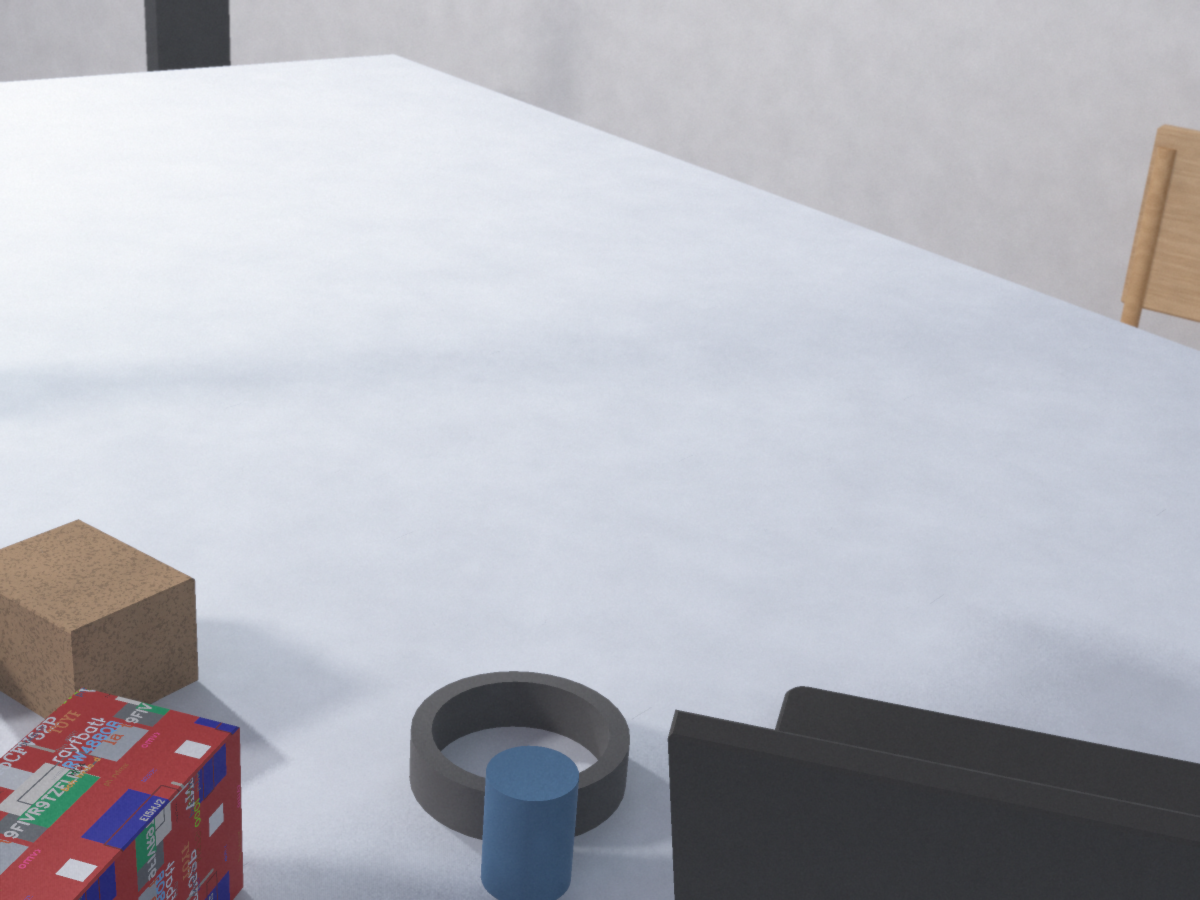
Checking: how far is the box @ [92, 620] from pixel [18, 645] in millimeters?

Approx. 45 millimeters.

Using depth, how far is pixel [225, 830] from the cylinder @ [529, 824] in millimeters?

Approx. 112 millimeters.

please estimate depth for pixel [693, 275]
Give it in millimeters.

Approx. 1363 millimeters.

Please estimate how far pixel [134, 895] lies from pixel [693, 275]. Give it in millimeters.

Approx. 901 millimeters.

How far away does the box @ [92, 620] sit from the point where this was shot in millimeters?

Approx. 696 millimeters.

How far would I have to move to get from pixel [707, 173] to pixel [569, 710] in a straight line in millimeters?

Approx. 1031 millimeters.

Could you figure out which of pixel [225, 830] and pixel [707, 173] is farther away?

Pixel [707, 173].

